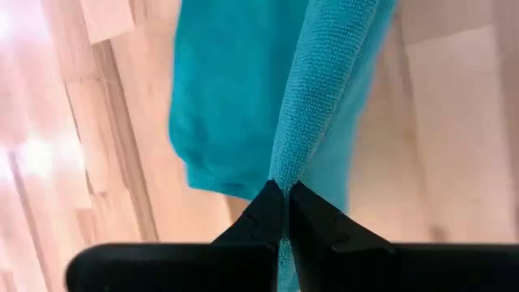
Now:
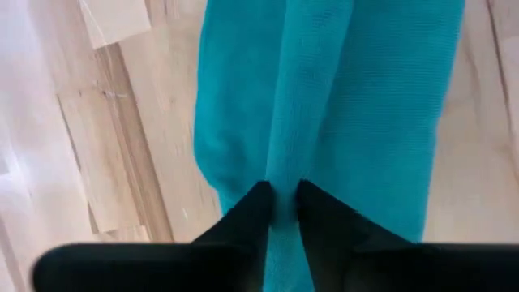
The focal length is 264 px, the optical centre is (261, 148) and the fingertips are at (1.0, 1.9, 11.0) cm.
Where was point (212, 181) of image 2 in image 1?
[182, 155]
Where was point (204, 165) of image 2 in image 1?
[176, 141]
